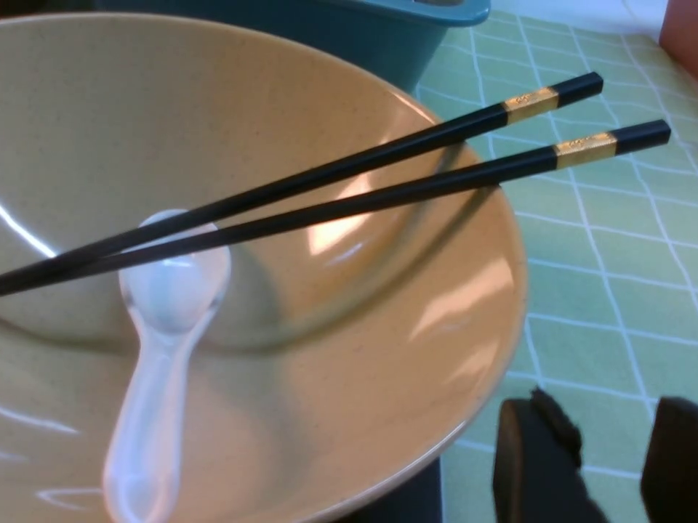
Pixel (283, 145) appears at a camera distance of 0.276 meters.
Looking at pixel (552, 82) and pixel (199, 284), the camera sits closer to pixel (199, 284).
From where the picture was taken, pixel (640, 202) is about 0.393 meters away.
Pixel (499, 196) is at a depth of 0.223 meters.
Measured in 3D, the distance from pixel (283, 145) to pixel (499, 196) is 0.098 meters.
